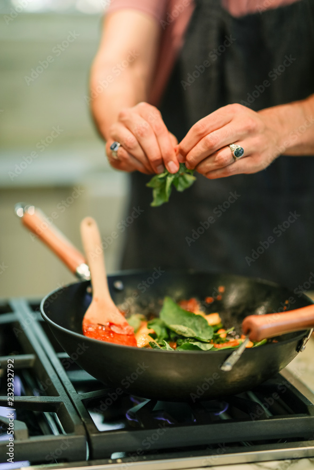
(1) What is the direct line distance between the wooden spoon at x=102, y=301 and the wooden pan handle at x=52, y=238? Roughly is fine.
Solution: about 6 inches
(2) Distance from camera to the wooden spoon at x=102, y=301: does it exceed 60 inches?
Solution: no
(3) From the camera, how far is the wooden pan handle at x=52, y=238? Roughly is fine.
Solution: about 37 inches
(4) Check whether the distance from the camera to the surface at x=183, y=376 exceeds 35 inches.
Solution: no
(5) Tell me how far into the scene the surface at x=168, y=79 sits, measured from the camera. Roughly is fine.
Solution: about 45 inches
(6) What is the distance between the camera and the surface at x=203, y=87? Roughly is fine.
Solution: about 44 inches
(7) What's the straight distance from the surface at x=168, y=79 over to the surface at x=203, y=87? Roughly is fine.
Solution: about 3 inches
